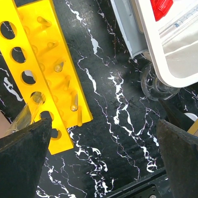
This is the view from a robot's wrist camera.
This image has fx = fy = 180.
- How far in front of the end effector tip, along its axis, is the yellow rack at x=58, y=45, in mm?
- 188mm
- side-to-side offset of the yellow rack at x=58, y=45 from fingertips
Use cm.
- 8cm left
